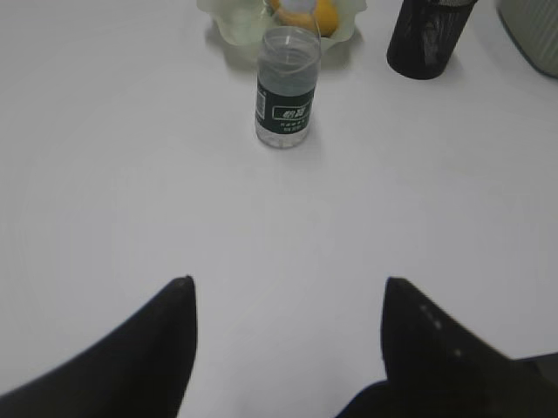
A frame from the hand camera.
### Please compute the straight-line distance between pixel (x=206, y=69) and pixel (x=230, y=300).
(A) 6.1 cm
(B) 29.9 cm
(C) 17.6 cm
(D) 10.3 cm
(B) 29.9 cm

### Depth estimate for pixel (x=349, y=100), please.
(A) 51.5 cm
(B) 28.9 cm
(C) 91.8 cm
(A) 51.5 cm

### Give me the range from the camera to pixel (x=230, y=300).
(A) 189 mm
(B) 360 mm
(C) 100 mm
(B) 360 mm

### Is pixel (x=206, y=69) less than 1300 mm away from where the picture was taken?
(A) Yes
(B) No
(A) Yes

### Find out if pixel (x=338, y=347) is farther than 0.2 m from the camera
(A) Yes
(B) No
(A) Yes

